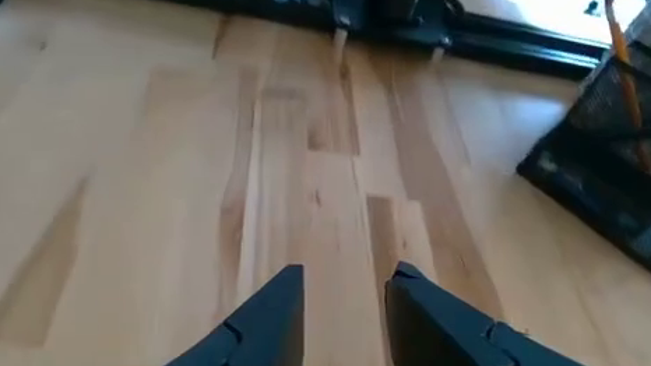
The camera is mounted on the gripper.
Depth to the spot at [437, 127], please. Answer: ~41.9 centimeters
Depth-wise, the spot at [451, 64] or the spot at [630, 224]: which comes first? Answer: the spot at [630, 224]
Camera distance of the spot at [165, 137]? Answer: ~33.2 centimeters
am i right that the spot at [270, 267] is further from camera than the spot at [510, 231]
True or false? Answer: false
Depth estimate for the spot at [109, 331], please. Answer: ~23.0 centimeters
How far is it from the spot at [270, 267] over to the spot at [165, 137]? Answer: ~13.0 centimeters
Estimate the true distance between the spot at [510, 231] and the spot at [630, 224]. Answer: ~10.2 centimeters
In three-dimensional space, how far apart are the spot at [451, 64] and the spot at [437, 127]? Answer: ~11.6 centimeters
